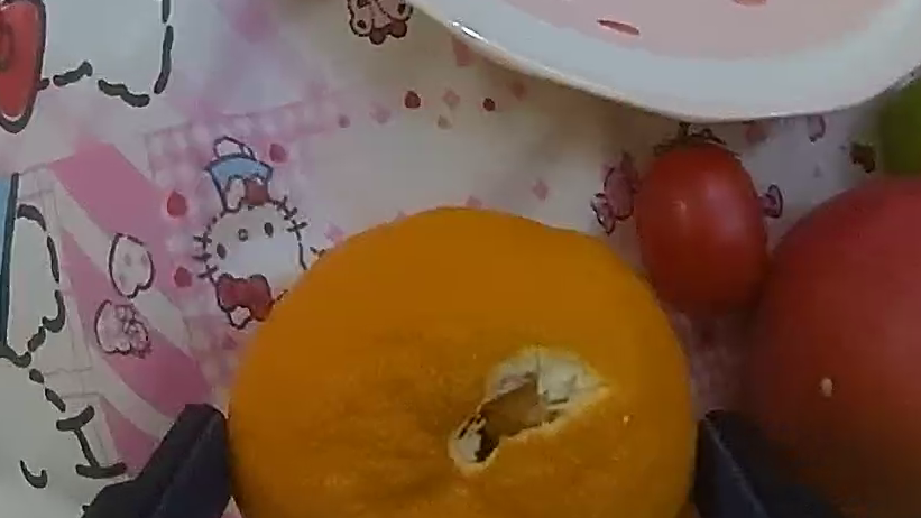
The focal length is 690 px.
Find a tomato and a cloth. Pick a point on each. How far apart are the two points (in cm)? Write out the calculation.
Tomato: at (702, 223), depth ≈ 13.6 cm
Cloth: at (7, 190), depth ≈ 13.7 cm
Gap in the image plane ≈ 15.6 cm
Depth gap = 13.7 - 13.6 = 0.1 cm
Straight-line distance = √(gap in the image plane² + depth gap²) = √(15.6² + 0.1²) = 15.6 cm
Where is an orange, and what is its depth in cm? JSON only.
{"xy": [461, 442], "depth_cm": 8.9}
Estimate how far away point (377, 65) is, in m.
0.149
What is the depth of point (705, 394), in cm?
14.8
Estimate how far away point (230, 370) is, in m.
0.143
